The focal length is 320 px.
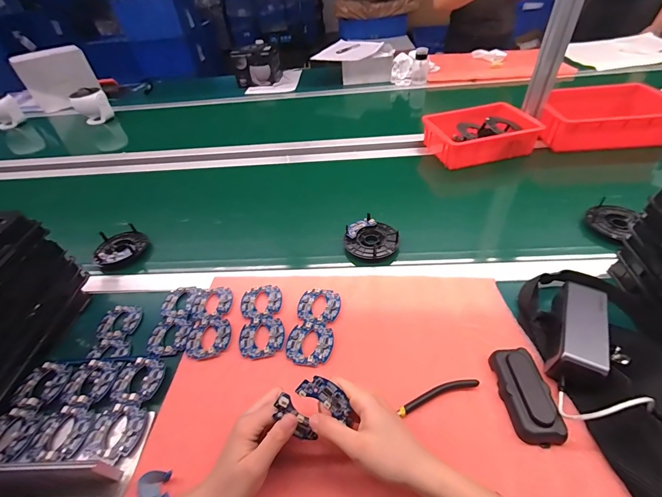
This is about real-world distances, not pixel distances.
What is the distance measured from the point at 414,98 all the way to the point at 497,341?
3.744 feet

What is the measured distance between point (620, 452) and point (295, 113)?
138.4 cm

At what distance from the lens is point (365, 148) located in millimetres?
937

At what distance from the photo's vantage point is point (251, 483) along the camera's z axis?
0.301 metres

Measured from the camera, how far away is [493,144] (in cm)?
77.3

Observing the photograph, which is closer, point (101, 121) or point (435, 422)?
point (435, 422)

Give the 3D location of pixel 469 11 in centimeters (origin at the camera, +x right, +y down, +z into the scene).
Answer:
(62.1, -106.4, 145.9)

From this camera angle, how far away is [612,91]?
923 mm

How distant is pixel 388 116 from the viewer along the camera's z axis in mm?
1366

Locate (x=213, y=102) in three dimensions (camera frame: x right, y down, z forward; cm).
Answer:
(-48.9, -61.0, 135.1)

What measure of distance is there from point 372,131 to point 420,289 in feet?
3.461

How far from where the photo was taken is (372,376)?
42.6 centimetres

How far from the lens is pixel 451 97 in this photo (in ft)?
4.235

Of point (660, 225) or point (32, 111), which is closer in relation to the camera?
point (660, 225)

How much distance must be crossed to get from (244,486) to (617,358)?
0.456 meters

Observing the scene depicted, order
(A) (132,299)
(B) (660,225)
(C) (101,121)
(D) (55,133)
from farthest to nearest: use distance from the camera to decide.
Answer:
(D) (55,133)
(C) (101,121)
(A) (132,299)
(B) (660,225)

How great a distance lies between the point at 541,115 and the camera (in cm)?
81.8

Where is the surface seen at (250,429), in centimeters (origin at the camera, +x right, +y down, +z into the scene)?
(-8.0, 18.1, 32.4)

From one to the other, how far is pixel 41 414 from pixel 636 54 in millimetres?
2062

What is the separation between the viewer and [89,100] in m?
1.151

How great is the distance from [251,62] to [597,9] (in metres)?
1.778

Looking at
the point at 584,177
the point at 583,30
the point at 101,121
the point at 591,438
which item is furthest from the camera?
the point at 583,30

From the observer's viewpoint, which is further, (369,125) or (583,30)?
(583,30)
